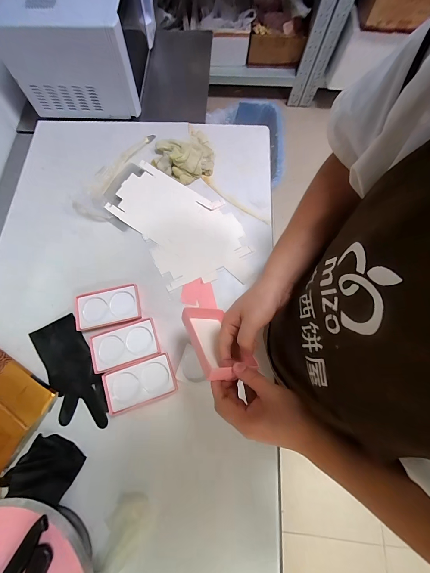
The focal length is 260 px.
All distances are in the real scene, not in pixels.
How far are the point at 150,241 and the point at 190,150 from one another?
0.888 ft

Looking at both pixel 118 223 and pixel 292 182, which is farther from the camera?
pixel 292 182

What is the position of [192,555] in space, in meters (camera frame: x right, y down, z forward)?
(-0.047, 0.495, 0.522)

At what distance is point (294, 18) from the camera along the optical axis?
1308mm

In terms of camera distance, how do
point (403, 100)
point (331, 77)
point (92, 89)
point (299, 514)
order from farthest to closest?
point (331, 77) → point (299, 514) → point (92, 89) → point (403, 100)

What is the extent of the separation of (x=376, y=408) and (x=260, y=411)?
0.140m

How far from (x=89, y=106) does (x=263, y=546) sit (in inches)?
45.13

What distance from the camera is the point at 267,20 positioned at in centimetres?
132.5

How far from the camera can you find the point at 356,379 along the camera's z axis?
0.266 metres

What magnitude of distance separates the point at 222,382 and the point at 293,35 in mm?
1850

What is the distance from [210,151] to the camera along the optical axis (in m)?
0.719

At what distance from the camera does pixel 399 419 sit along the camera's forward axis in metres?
0.227

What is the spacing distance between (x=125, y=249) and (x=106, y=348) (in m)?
0.251

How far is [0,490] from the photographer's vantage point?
50.4 centimetres

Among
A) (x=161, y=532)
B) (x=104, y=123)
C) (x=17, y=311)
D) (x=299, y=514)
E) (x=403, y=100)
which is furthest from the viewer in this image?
(x=299, y=514)

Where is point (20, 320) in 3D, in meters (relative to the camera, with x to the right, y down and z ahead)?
(-0.471, 0.078, 0.597)

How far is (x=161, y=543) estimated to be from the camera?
51.5cm

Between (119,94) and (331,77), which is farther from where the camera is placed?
(331,77)

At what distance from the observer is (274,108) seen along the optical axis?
109.5 cm

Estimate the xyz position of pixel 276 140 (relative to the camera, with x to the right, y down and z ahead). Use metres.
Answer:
(0.252, -0.620, 1.081)

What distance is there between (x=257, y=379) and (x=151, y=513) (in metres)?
0.392

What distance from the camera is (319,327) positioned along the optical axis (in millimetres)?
312

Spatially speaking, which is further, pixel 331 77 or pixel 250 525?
pixel 331 77
